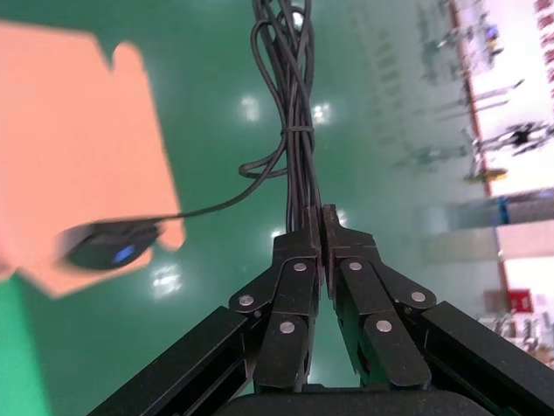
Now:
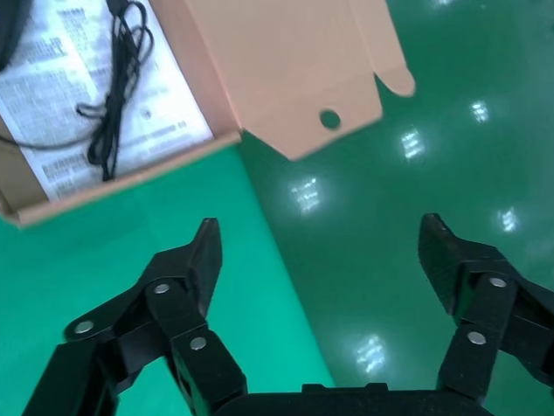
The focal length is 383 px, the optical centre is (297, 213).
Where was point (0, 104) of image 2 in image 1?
out of view
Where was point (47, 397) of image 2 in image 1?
on the gripper
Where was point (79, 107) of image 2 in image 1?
out of view
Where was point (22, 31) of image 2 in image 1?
out of view
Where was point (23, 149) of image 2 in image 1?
out of view
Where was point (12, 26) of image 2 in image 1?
out of view
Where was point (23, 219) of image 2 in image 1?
out of view
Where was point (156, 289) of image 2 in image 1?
on the gripper
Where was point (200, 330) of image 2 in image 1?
on the gripper
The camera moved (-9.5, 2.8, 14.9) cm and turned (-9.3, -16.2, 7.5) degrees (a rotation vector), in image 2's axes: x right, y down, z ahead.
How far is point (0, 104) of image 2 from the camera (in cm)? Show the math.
In image 1: out of view, so can't triangulate
Depth ≈ 27.3 cm
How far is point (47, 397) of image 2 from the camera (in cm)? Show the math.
In image 1: it moves with the camera, so can't triangulate
Depth ≈ 7.5 cm
